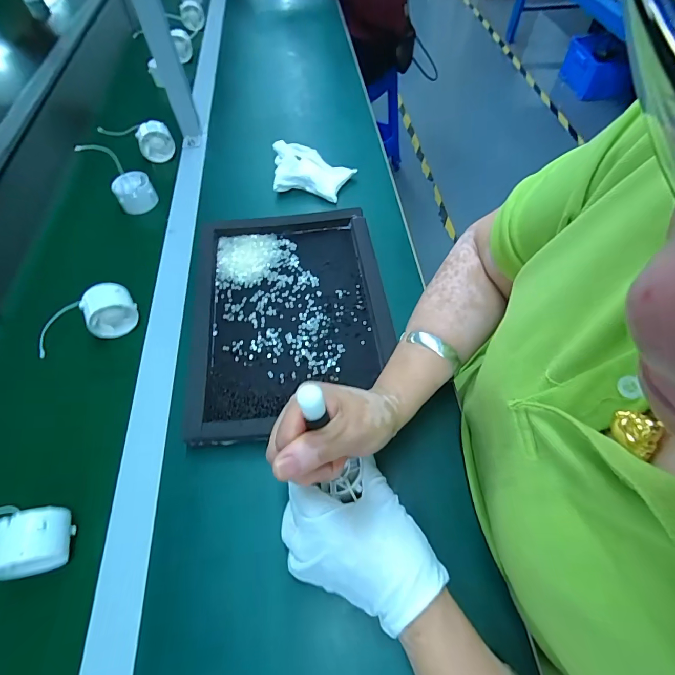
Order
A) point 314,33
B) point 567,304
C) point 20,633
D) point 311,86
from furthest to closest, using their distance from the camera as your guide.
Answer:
point 314,33 → point 311,86 → point 20,633 → point 567,304

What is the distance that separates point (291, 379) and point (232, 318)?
0.352ft

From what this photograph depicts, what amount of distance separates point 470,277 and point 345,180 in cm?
30.7

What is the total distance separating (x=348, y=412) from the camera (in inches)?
10.27

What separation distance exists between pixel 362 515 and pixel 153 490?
26.3 cm

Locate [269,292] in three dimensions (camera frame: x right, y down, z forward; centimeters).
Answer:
(-8.1, -5.4, 44.8)

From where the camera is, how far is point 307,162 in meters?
0.581

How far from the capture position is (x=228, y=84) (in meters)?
0.774

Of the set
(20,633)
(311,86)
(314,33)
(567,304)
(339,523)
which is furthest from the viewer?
(314,33)

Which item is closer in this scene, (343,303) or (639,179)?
(639,179)

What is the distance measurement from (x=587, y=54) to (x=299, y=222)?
2484 millimetres

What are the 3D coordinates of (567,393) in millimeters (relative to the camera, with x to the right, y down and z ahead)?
(128, 31, 208)

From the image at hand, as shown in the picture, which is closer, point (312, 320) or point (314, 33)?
point (312, 320)

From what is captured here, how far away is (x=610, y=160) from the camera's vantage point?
21.7 centimetres

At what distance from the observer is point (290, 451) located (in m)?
0.241

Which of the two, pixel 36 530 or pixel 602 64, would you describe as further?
pixel 602 64

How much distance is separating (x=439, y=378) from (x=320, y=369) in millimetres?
126

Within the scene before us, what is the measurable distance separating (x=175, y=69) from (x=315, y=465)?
70.0cm

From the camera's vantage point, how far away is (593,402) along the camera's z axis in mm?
201

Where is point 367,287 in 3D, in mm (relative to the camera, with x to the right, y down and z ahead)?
(37, -61, 453)

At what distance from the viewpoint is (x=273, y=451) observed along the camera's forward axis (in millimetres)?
258

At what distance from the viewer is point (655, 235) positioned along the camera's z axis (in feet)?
0.602

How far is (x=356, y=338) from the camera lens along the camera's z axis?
16.29 inches
